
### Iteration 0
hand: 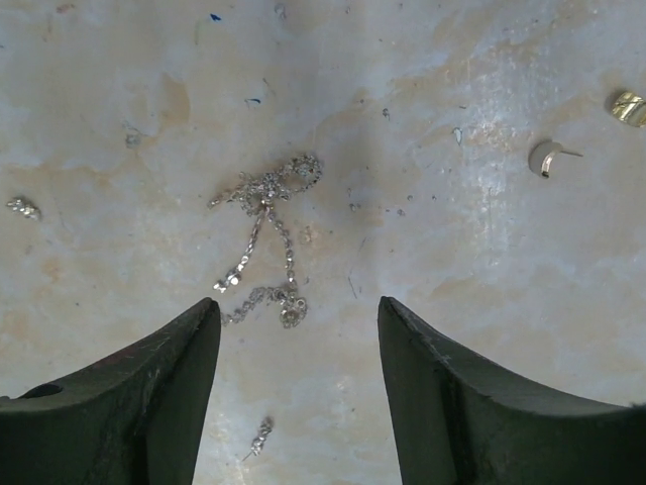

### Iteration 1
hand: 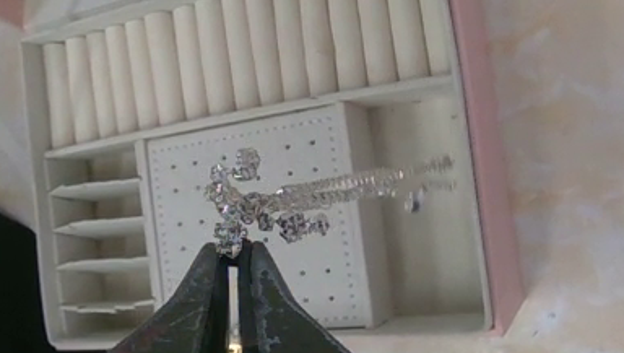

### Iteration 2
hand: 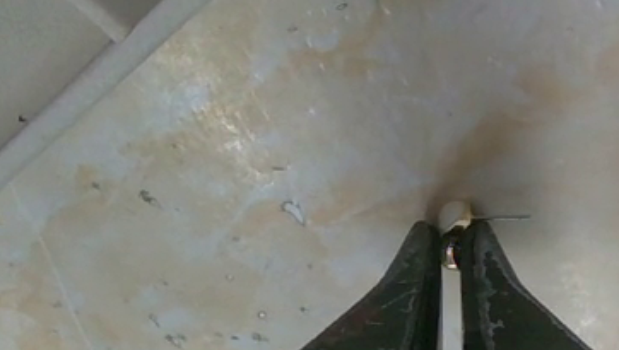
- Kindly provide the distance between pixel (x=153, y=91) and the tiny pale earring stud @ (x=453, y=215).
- 61 mm
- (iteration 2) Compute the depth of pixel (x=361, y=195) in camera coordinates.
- 149 mm
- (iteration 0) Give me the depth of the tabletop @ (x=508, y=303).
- 205 mm
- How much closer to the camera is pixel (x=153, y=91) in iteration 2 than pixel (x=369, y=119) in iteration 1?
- 173 mm
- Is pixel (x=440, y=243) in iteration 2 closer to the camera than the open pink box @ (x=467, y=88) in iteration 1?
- yep
